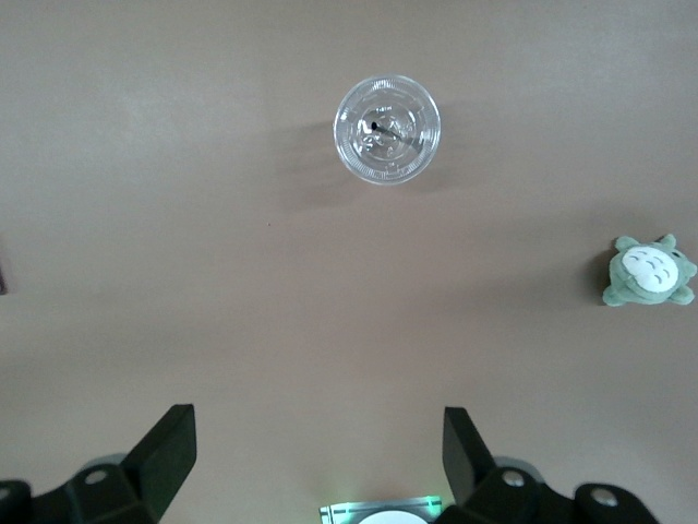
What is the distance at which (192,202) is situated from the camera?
0.551 meters

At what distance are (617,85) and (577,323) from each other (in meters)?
0.312

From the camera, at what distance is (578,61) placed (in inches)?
19.74

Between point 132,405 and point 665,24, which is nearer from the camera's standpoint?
point 665,24

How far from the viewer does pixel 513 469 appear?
106mm

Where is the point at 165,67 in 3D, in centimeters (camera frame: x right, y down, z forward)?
(-22.6, -23.8, 50.8)

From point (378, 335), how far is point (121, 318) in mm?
366

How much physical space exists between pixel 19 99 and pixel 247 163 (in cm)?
29.0

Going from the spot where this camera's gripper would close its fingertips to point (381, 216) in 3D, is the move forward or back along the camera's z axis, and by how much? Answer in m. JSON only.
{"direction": "forward", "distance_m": 0.390}

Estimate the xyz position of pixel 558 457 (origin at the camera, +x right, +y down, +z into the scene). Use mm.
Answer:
(321, 301, 649)

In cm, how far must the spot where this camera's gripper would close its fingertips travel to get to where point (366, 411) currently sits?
49.5

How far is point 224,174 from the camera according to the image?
54.1 centimetres

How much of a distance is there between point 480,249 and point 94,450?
0.660 meters

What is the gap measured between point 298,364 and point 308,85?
0.376m

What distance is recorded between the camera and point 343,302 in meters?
0.585

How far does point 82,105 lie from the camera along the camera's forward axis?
52.0cm

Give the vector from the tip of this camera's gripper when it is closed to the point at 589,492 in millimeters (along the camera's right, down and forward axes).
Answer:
(67, -6, -66)

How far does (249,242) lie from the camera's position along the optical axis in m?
0.564

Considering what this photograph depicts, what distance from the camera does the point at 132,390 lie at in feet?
2.051

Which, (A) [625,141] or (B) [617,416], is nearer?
(A) [625,141]

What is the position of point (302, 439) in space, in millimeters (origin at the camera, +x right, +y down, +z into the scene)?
(-75, 269, 645)

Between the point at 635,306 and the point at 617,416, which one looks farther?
the point at 617,416

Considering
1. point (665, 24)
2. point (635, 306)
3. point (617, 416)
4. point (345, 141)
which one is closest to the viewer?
point (345, 141)

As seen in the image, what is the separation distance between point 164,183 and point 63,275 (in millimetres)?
200

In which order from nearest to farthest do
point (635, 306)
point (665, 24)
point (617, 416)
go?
1. point (665, 24)
2. point (635, 306)
3. point (617, 416)

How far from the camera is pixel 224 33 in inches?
19.58

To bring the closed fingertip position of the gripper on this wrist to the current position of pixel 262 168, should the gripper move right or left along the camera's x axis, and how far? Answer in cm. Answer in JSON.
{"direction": "left", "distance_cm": 10.3}
